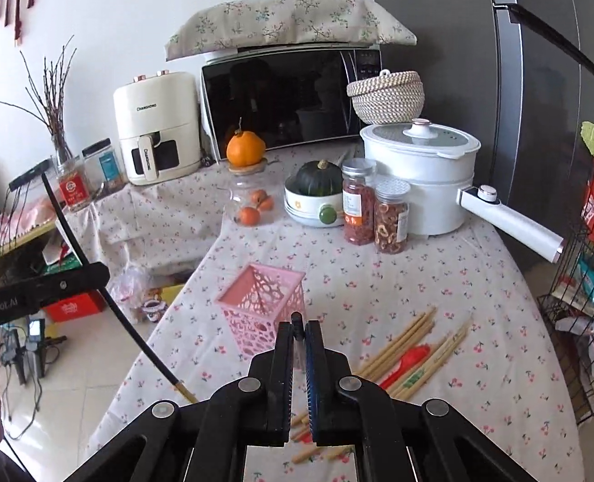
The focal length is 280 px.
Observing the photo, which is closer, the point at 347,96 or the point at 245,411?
the point at 245,411

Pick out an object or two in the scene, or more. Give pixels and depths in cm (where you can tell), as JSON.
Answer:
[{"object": "glass jar", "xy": [249, 202]}, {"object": "microwave", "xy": [285, 98], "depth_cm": 61.3}, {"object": "green squash", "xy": [317, 193], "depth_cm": 54.0}, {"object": "red spoon", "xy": [408, 359], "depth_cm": 29.2}, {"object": "white electric pot", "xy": [421, 171], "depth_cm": 41.3}, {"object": "pink lattice utensil basket", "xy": [262, 307]}]

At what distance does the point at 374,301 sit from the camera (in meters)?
0.389

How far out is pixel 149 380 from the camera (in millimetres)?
306

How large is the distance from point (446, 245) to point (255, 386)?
1.614 ft

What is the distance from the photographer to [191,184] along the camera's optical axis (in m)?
0.702

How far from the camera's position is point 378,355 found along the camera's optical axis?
305mm

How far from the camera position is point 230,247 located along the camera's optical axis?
54.1 cm

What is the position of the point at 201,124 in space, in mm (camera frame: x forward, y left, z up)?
(706, 265, 330)

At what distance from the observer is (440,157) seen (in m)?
0.386

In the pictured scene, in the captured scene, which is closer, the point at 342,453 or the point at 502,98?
the point at 342,453

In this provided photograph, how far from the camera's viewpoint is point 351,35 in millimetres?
528

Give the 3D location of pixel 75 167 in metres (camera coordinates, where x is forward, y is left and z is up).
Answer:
(0.583, 0.618, 0.218)

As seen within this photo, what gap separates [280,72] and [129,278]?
648mm

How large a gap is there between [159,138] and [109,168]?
0.180 m

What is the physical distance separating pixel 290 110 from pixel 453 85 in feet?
1.465

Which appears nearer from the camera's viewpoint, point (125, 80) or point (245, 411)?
point (245, 411)

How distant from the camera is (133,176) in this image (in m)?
0.662
